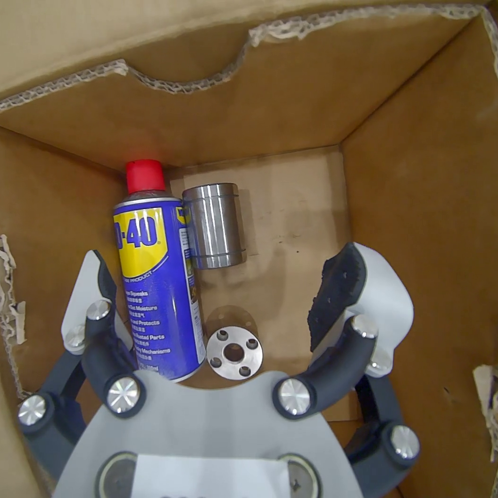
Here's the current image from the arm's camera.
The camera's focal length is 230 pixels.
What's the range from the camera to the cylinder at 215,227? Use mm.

~183 mm.

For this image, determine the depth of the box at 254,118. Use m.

~0.141 m.

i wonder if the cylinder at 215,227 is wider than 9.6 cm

No.

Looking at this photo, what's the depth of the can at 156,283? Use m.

~0.182 m.

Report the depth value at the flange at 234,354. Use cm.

~23.0 cm.

